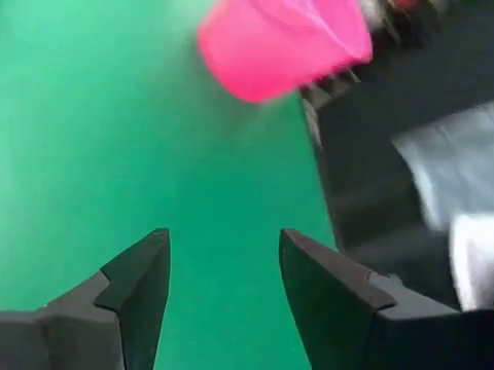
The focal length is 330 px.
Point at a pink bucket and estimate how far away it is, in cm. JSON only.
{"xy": [275, 42], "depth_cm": 29.8}
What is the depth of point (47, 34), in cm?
23.5
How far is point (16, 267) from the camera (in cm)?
17.6
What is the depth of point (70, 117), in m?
0.226
